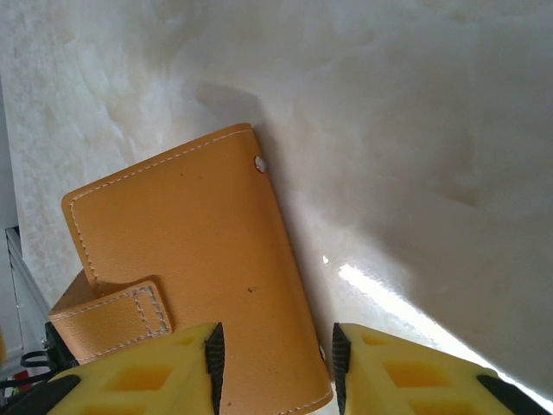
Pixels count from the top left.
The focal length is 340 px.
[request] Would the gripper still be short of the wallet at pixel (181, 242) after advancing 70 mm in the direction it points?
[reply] No.
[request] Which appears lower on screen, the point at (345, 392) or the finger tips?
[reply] The point at (345, 392).
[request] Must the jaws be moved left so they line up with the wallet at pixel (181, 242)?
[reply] Yes.
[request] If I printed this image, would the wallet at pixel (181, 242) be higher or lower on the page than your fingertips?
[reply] Higher.
